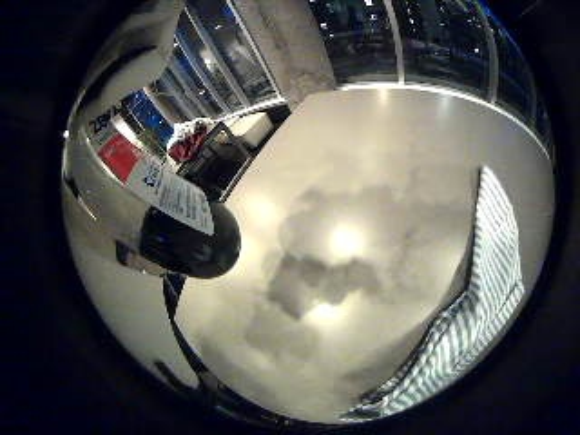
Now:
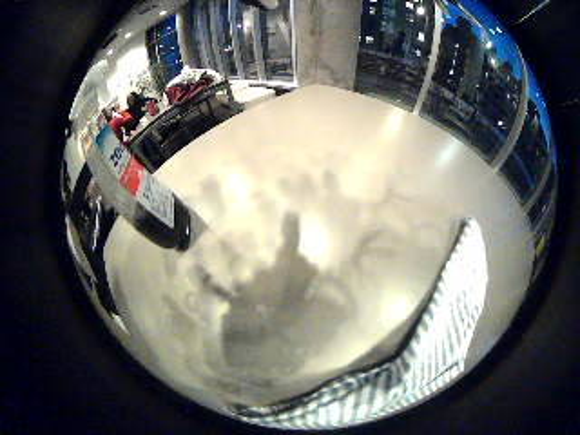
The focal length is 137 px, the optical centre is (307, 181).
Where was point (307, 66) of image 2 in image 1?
[286, 79]
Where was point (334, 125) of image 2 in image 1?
[349, 134]
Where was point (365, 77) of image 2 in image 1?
[338, 62]
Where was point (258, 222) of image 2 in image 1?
[335, 234]
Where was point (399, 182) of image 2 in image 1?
[419, 163]
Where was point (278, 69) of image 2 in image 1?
[257, 91]
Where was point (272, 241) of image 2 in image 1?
[352, 243]
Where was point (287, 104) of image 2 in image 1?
[298, 128]
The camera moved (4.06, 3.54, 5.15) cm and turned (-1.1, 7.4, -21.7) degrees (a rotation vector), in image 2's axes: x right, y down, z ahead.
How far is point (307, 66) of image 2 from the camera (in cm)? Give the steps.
Match in image 1: (286, 79)
Lens distortion: too large to triangulate
Depth by eye ≈ 99.6 cm
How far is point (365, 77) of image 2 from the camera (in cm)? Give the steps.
Match in image 1: (338, 62)
Lens distortion: too large to triangulate
Depth by eye ≈ 201.5 cm
